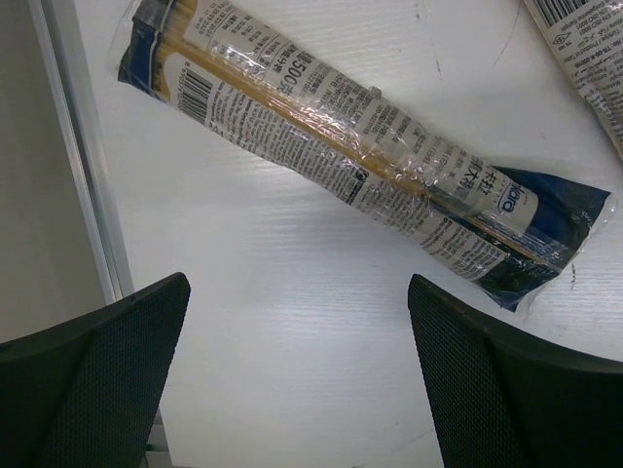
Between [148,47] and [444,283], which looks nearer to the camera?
[148,47]

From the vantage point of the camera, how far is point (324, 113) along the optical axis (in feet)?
0.649

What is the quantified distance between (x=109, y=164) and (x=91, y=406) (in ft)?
0.727

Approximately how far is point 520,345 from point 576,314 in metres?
0.199

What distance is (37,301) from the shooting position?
28.4 centimetres

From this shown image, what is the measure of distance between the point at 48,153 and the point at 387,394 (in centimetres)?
31.8

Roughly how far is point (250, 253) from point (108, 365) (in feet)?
0.568

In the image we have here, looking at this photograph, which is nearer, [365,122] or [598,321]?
[365,122]

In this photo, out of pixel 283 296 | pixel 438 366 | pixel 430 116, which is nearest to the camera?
pixel 438 366

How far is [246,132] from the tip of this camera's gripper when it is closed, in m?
0.104

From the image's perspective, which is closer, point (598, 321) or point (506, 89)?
point (506, 89)

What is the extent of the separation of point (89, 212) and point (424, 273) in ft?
0.848

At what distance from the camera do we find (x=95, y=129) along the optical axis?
0.275 meters

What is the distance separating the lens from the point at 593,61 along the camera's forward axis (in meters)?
0.178

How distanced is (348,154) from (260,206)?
7.8cm

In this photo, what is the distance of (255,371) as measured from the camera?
0.288m

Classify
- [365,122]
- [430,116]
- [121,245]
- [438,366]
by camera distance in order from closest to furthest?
[438,366]
[365,122]
[430,116]
[121,245]

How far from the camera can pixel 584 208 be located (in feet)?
0.647

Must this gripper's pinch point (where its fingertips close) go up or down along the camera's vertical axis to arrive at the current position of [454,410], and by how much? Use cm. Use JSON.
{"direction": "down", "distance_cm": 2.9}

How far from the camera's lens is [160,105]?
249 mm

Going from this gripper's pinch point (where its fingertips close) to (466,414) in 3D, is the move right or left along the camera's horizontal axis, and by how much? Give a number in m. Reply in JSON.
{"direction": "right", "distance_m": 0.043}

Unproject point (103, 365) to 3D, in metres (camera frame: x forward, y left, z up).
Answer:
(0.090, 0.049, -0.030)

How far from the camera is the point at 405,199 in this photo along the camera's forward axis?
0.202 meters

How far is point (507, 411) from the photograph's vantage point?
72 millimetres

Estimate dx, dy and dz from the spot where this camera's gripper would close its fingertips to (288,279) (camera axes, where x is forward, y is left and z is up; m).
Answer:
(0.114, 0.010, -0.012)

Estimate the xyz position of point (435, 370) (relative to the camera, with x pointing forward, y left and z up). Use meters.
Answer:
(0.113, -0.037, -0.040)

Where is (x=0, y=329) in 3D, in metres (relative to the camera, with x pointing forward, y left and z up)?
(0.256, 0.211, -0.062)
